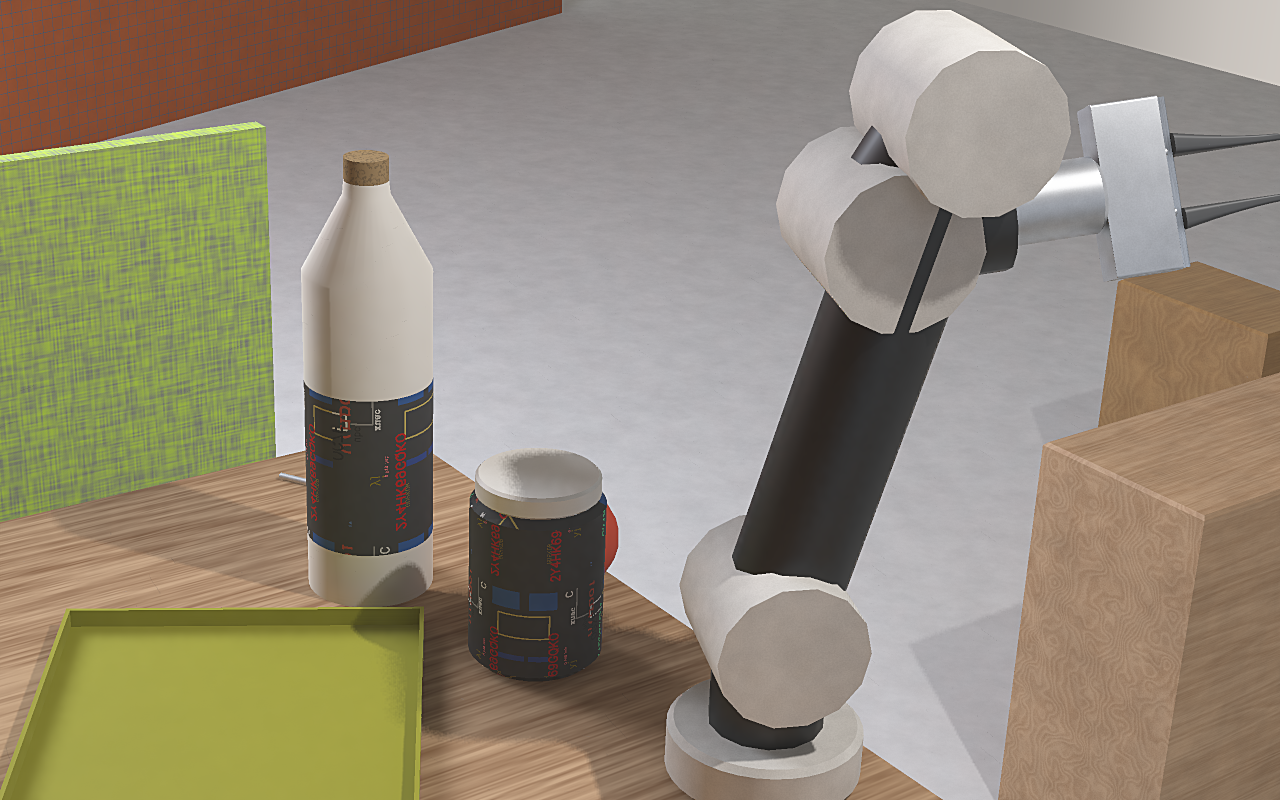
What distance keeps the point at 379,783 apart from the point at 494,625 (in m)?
0.148

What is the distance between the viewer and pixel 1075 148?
521.7 centimetres

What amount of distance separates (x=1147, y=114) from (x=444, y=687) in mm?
566

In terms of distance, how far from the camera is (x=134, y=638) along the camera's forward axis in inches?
53.37

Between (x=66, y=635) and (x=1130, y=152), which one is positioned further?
(x=66, y=635)

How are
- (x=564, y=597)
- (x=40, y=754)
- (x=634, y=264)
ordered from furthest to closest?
1. (x=634, y=264)
2. (x=564, y=597)
3. (x=40, y=754)

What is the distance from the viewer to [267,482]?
5.232 feet

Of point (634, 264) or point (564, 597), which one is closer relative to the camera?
point (564, 597)

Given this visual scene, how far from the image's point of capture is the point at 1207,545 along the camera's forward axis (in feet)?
6.900

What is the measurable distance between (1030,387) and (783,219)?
102.02 inches

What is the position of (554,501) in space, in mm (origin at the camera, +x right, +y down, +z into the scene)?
(-54, 64, 1280)

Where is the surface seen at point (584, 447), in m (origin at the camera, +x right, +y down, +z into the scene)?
(-0.091, 0.078, 3.353)

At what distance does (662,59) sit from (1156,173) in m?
4.896

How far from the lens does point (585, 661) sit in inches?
52.62

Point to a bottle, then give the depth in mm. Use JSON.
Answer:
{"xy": [368, 397], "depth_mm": 1354}

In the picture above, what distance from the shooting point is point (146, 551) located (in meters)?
1.479

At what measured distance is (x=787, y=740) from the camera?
3.938ft

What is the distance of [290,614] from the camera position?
4.518ft
